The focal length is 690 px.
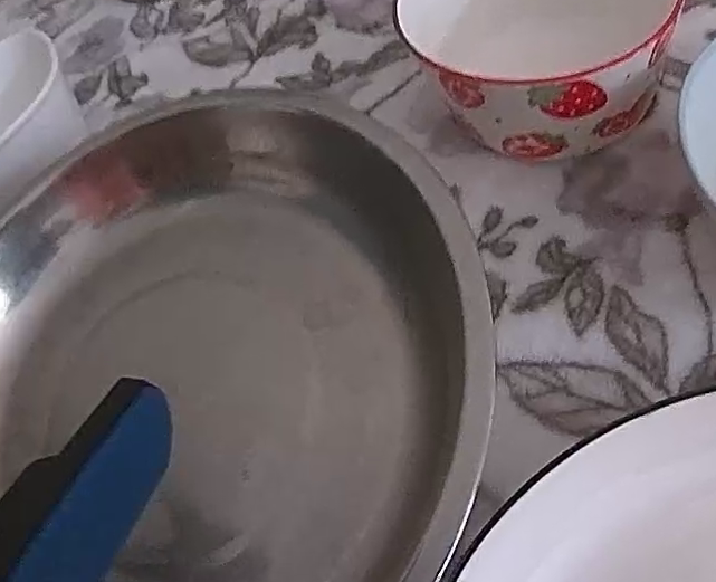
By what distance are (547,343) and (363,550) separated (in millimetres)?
92

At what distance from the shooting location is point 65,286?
0.908ft

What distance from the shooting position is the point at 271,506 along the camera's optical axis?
204 millimetres

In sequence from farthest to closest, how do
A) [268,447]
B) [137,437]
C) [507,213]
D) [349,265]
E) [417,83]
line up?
[417,83], [507,213], [349,265], [268,447], [137,437]

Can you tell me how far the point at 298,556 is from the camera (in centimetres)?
19.2

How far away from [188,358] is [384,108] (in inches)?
5.78

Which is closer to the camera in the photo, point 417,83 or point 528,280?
point 528,280

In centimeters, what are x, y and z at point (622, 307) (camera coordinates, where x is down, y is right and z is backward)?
(0.7, 8.9, -22.1)

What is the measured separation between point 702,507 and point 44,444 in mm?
228

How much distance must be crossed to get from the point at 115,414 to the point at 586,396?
0.514ft

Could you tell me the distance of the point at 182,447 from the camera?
0.738ft

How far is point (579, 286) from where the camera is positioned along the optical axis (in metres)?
0.23

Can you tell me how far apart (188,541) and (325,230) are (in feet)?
0.38

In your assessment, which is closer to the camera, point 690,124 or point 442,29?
point 690,124

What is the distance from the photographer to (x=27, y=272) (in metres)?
0.27

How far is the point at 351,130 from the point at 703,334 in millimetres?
134

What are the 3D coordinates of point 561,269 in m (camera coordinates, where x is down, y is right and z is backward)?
(-0.007, 0.072, -0.238)

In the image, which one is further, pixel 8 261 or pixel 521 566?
pixel 8 261

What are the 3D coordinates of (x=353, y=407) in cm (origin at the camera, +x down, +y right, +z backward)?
(3.6, -0.2, -21.1)

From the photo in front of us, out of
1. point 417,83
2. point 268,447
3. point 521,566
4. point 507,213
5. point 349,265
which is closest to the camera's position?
point 521,566

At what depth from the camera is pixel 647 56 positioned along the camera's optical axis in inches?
8.06

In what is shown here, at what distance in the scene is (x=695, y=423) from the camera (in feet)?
0.57

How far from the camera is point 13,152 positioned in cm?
30.8
